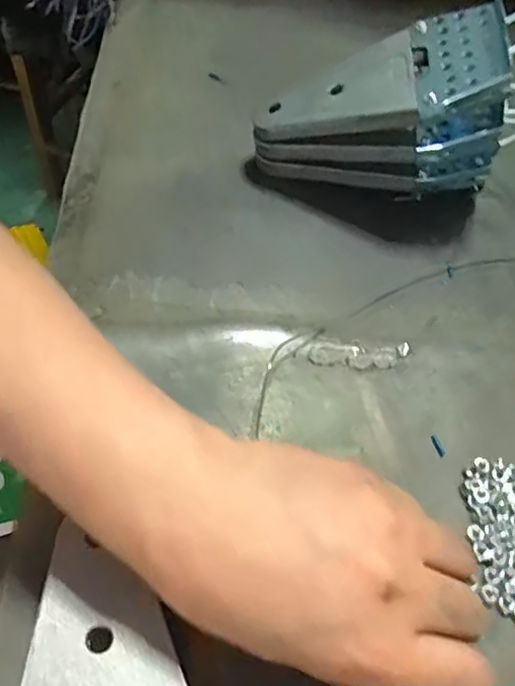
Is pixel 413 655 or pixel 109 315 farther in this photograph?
pixel 109 315

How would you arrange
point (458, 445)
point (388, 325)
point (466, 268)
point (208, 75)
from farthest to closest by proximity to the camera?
point (208, 75) > point (466, 268) > point (388, 325) > point (458, 445)

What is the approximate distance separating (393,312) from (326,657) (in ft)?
0.67

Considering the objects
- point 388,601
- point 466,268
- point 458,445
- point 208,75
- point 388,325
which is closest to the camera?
point 388,601

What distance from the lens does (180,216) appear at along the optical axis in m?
0.36

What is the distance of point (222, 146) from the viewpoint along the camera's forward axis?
0.40 m

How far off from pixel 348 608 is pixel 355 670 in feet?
0.06

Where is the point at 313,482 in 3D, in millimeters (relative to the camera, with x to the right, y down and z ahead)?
(18, 45, 193)

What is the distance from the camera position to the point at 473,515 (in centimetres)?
27.3

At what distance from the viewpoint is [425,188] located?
378 mm

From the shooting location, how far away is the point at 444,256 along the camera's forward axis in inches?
14.46

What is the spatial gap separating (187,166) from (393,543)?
10.98 inches

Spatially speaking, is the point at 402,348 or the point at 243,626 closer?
the point at 243,626

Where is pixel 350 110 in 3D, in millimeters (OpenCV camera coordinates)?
(52, -131, 341)

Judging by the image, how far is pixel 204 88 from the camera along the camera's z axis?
41.6 centimetres

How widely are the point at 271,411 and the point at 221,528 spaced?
4.41 inches

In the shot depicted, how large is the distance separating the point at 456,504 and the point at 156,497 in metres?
0.16

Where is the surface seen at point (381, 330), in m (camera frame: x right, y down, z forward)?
(0.067, -0.007, 0.324)

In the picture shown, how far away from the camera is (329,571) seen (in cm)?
17.3

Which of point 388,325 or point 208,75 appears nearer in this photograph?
point 388,325

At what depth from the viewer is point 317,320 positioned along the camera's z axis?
0.32 metres

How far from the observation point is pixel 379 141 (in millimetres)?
345

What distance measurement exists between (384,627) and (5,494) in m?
0.17
